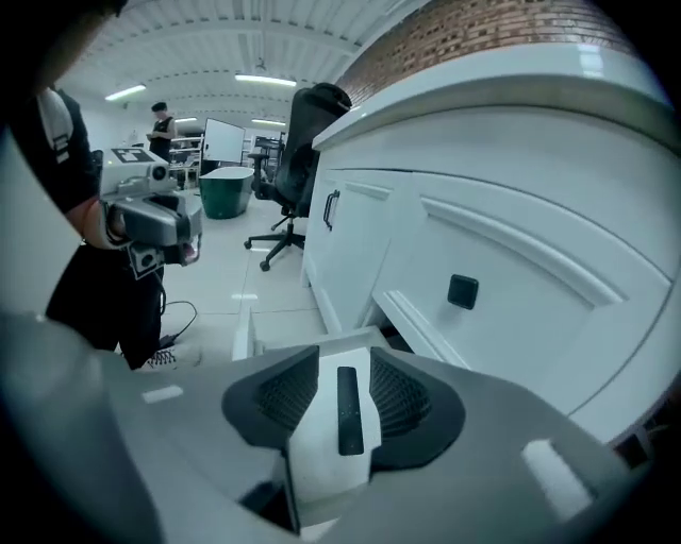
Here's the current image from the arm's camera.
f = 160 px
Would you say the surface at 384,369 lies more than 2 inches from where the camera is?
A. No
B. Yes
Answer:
B
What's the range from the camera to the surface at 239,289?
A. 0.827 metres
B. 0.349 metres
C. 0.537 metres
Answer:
A
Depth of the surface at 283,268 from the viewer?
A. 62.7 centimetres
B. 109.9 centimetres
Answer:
B
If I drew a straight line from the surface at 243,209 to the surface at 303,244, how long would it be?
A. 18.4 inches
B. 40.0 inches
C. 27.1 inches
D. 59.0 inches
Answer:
D
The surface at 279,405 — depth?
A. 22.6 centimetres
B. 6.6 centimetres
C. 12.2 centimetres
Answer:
B
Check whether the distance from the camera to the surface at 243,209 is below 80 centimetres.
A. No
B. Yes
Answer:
A
